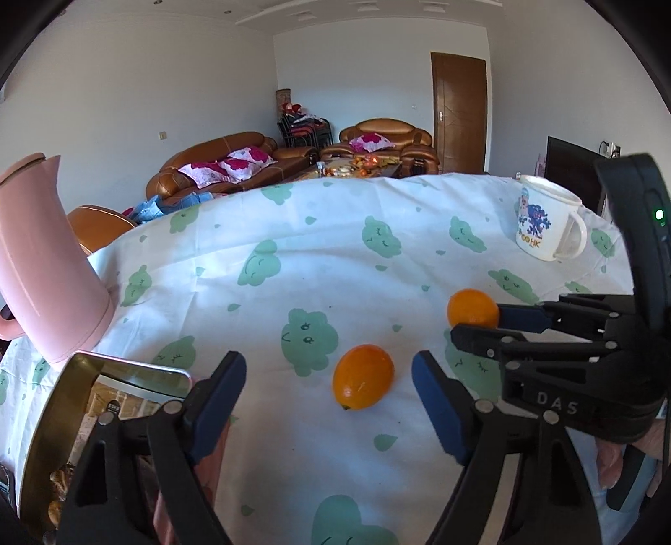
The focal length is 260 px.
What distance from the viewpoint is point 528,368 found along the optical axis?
78 mm

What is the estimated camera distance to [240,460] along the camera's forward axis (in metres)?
0.12

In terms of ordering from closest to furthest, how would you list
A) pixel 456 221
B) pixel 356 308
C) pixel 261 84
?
pixel 356 308, pixel 456 221, pixel 261 84

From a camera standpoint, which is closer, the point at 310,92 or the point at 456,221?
the point at 456,221

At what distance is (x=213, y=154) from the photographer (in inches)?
92.29

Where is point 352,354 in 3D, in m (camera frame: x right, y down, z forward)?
(0.014, 0.039, 0.146)

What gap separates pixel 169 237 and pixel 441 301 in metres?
0.33

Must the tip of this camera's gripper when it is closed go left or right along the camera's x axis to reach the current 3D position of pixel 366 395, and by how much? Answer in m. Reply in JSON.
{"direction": "right", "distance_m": 0.022}

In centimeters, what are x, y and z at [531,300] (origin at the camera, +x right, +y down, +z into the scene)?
(20.4, 1.4, 19.9)

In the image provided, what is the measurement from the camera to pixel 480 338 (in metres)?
0.13

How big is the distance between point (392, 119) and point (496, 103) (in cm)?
171.2

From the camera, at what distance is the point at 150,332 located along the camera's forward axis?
20.8 centimetres

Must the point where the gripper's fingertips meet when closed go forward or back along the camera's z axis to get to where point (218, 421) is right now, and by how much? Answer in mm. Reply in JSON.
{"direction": "back", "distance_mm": 56}

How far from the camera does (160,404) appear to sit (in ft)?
0.48

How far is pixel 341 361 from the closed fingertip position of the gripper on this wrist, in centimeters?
2.1

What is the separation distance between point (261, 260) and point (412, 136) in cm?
365.6

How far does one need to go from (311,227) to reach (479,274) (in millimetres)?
204

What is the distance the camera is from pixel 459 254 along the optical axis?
27.7 centimetres

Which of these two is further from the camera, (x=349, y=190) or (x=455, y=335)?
(x=349, y=190)

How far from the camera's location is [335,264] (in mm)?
268

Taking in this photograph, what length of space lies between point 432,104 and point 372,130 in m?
1.14

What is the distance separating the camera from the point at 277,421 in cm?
14.3

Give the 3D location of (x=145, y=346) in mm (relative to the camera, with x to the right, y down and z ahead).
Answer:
(-174, 56, 193)

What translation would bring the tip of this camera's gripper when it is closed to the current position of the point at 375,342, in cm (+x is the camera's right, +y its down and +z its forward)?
(3.5, 0.7, 5.8)

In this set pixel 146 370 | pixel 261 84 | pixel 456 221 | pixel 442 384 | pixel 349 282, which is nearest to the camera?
pixel 442 384

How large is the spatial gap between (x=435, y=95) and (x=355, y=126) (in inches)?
55.47

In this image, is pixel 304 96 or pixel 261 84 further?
pixel 304 96
